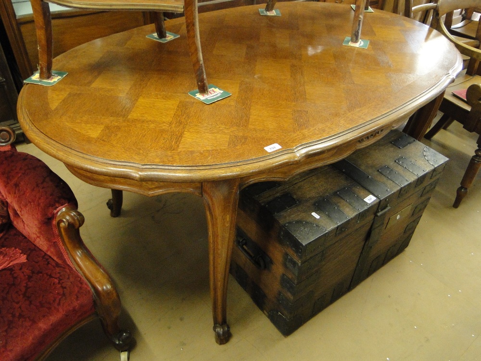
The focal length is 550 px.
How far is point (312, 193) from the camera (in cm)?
180.2
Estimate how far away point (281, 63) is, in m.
1.862
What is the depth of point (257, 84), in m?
1.724
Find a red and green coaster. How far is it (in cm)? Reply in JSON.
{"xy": [48, 81], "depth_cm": 167.1}
